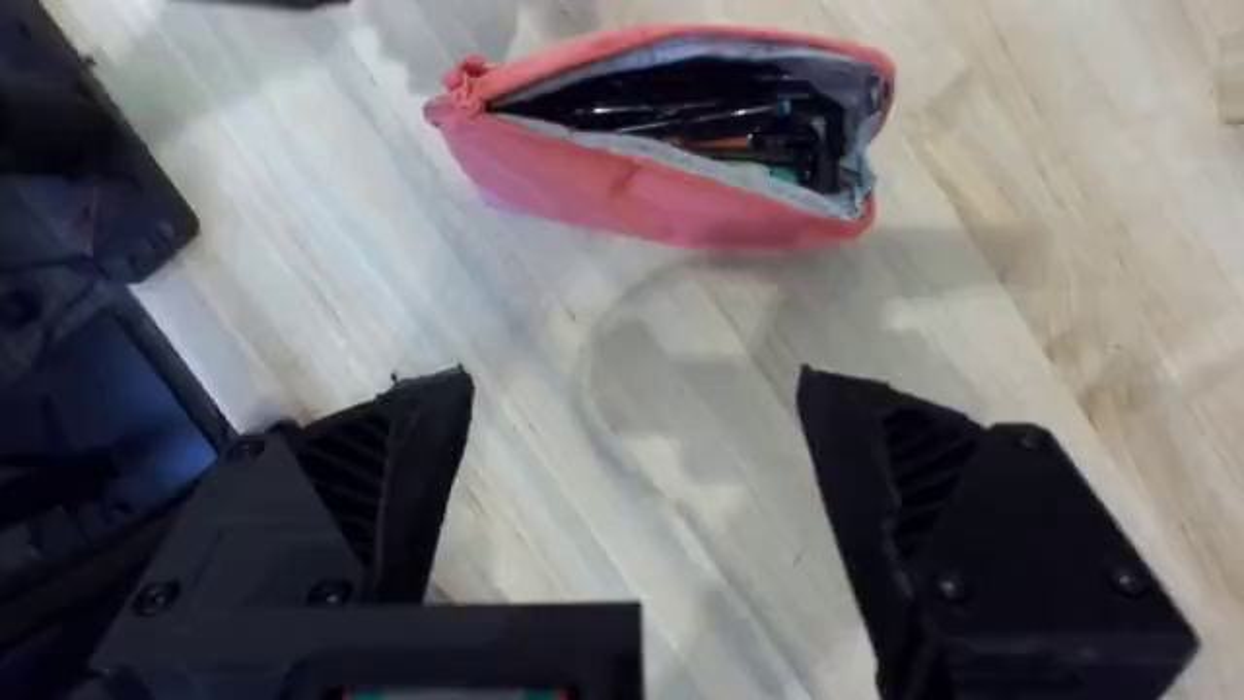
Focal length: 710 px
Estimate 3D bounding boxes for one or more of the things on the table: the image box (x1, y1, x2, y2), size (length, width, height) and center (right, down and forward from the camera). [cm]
- pink pencil case: [426, 25, 894, 249]; [21.0, 9.3, 9.6]; [2.0, -10.2, 35.5] cm

